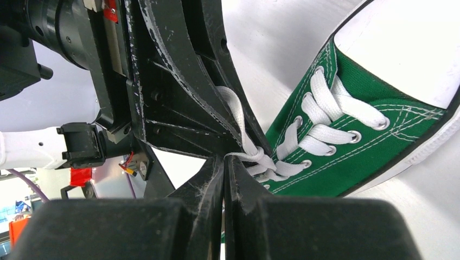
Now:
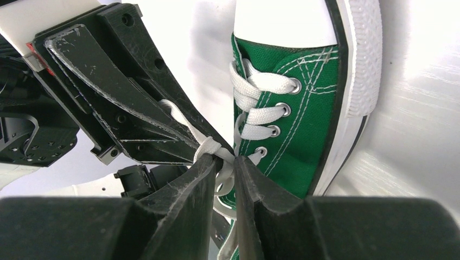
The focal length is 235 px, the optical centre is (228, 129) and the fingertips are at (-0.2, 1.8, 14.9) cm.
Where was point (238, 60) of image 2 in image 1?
[332, 74]
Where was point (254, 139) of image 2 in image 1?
[310, 152]
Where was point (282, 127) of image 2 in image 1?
[339, 149]
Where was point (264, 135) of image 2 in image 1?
[322, 152]
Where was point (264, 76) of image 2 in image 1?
[359, 103]
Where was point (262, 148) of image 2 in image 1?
[308, 161]
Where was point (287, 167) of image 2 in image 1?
[319, 181]
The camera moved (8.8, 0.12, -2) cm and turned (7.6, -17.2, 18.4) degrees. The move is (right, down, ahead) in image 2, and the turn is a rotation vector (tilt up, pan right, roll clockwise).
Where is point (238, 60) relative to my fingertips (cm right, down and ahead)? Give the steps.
Match in image 1: (332, 74)
Lens distortion: small
Without the rotation = (332, 74) rotated by (-7.6, 17.2, -18.4) degrees = (402, 52)
Disparity in x = 402 − 238 = 164 px
Pixels from centre = 402 − 228 = 174 px
Depth = (focal length × move right − pixels from centre × move ahead) ÷ disparity = (235 × 8.8 − 174 × (-2)) ÷ 164 = (2068 − (-348)) ÷ 164 = 2416 ÷ 164 = 14.7 cm
Right of the camera = (x − centre x) × depth ÷ focal length = (238 − 228) × 14.7 ÷ 235 = 0.6 cm
Down from the camera = (y − centre y) × depth ÷ focal length = (60 − 129) × 14.7 ÷ 235 = -4.3 cm
Offset = (right, down, depth) − fingertips = (0.6, -4.3, 14.7) − (-0.2, 1.8, 14.9) = (0.8, -6.1, -0.2) cm
Is that point where the fingertips would close? no
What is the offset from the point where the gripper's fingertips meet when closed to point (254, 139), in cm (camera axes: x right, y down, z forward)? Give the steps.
Match in image 1: (310, 152)
Lens distortion: small
Without the rotation = (310, 152) rotated by (-7.6, 17.2, -18.4) degrees = (412, 145)
Disparity in x = 412 − 254 = 158 px
Pixels from centre = 412 − 228 = 184 px
Depth = (focal length × move right − pixels from centre × move ahead) ÷ disparity = (235 × 8.8 − 184 × (-2)) ÷ 158 = (2068 − (-368)) ÷ 158 = 2436 ÷ 158 = 15.4 cm
Right of the camera = (x − centre x) × depth ÷ focal length = (254 − 228) × 15.4 ÷ 235 = 1.7 cm
Down from the camera = (y − centre y) × depth ÷ focal length = (139 − 129) × 15.4 ÷ 235 = 0.7 cm
Offset = (right, down, depth) − fingertips = (1.7, 0.7, 15.4) − (-0.2, 1.8, 14.9) = (1.9, -1.1, 0.5) cm
Is that point where the fingertips would close? maybe
